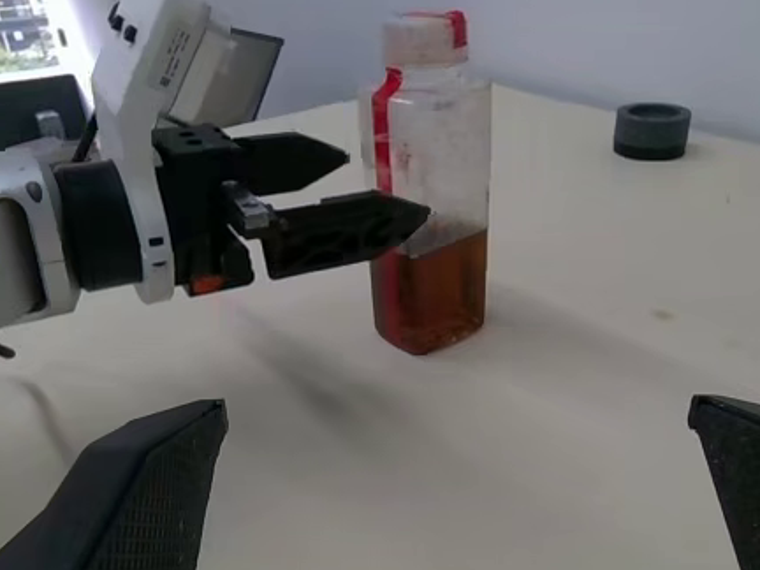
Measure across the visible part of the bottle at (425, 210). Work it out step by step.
Actual size ≈ 16.0 cm
Opposite edges: (425, 13), (425, 354)
Apparent size = 354 - 13 = 341 px
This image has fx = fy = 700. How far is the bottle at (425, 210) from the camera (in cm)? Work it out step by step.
Distance from the camera = focal length × actual size / apparent size = 700 × 16.0 / 341 = 32.8 cm
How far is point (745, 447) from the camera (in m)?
0.090
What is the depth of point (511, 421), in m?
0.313
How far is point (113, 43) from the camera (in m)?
0.239
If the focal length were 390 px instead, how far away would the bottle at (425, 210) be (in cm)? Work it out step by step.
Distance from the camera = focal length × actual size / apparent size = 390 × 16.0 / 341 = 18.3 cm
